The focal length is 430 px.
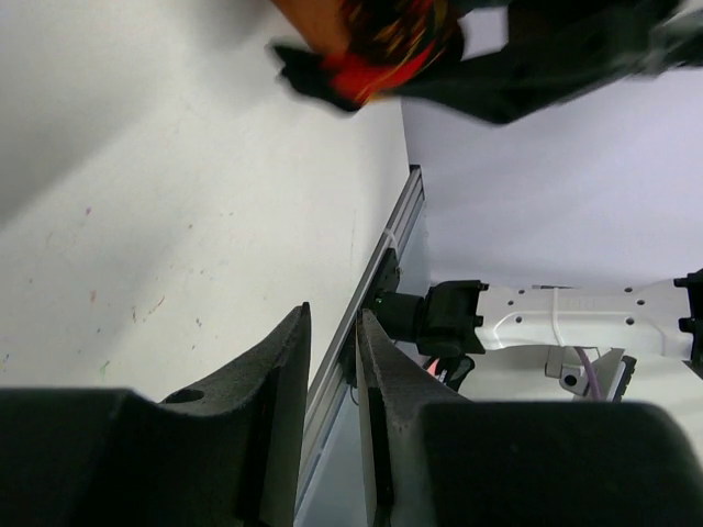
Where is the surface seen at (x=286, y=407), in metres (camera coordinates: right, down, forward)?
(-0.014, 0.032, 0.096)

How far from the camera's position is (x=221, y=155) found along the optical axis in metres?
0.284

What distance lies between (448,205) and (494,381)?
521 mm

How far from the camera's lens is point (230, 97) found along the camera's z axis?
0.286 metres

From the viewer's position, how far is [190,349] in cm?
27.6

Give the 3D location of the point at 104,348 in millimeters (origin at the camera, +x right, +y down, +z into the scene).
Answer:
(-126, 42, 219)

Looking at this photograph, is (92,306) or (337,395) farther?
(337,395)

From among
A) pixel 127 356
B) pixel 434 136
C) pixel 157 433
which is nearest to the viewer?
pixel 157 433

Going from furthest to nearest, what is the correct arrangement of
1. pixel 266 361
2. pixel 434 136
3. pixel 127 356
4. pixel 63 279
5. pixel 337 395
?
pixel 434 136 > pixel 337 395 > pixel 127 356 > pixel 63 279 > pixel 266 361

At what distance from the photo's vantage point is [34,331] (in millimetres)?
186

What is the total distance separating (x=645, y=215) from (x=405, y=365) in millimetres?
720

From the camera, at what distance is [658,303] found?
0.392 m

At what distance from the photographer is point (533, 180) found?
0.681 meters

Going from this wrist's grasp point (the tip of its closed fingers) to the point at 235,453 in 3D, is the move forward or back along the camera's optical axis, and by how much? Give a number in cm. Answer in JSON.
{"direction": "back", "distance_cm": 9.3}

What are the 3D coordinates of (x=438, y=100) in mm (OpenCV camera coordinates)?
(48, -90, 233)

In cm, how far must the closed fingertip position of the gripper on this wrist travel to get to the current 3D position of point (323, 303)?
30.4

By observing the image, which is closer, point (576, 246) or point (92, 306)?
point (92, 306)

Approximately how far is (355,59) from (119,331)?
0.180m

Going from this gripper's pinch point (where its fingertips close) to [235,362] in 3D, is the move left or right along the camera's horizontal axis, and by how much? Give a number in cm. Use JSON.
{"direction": "left", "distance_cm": 1.9}

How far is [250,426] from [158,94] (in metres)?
0.224

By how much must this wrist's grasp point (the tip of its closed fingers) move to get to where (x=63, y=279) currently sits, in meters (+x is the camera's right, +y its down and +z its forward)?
(-0.126, -0.012, 0.046)

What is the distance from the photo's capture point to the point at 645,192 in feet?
2.065

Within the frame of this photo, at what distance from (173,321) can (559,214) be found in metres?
0.649

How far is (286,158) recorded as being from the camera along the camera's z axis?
0.357m

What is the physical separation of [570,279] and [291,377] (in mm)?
809

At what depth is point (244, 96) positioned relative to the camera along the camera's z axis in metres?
0.299

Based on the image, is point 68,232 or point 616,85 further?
point 616,85
